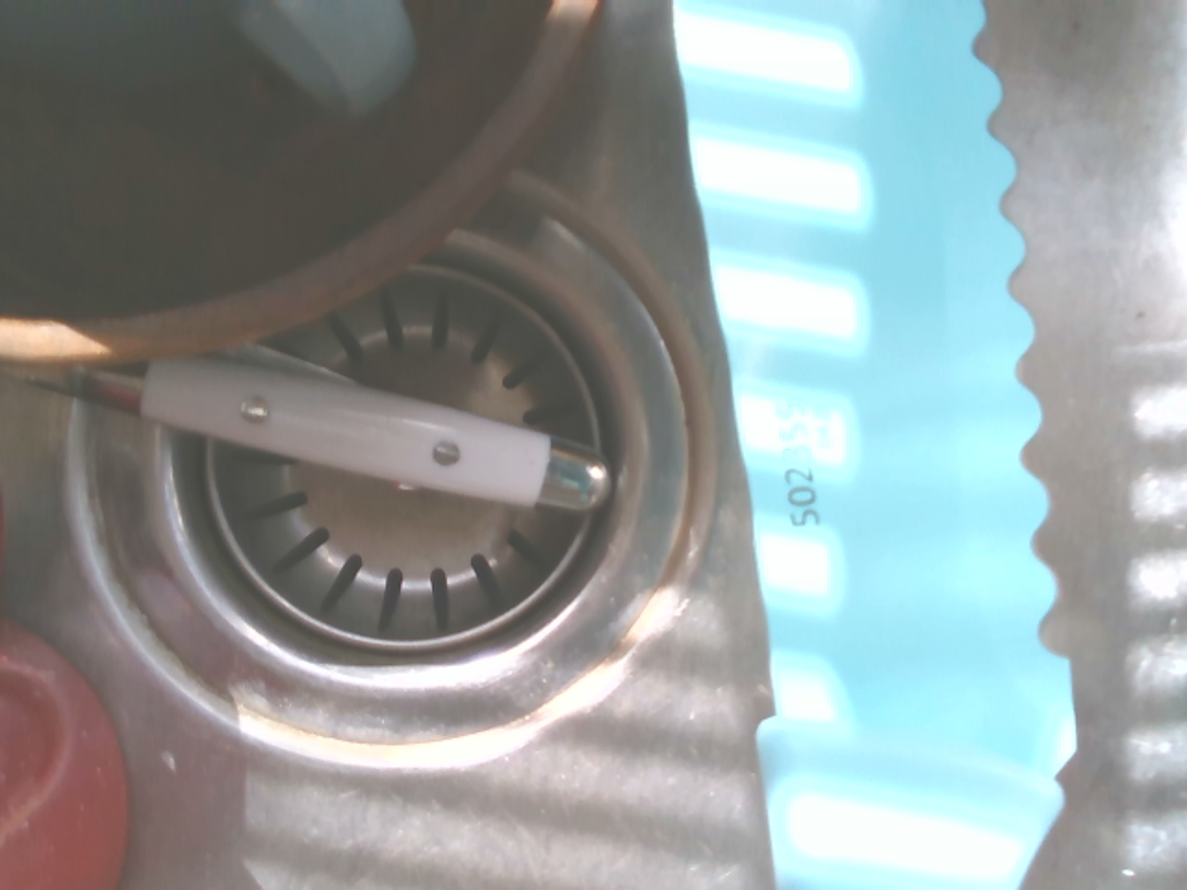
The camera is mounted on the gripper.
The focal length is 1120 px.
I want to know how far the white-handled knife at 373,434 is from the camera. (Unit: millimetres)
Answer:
203 millimetres
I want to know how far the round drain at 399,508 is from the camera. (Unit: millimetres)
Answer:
221 millimetres
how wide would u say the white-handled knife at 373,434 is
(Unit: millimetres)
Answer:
17 millimetres
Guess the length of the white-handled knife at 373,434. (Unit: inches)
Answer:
3.3 inches
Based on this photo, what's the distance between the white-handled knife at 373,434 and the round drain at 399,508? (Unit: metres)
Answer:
0.023 metres
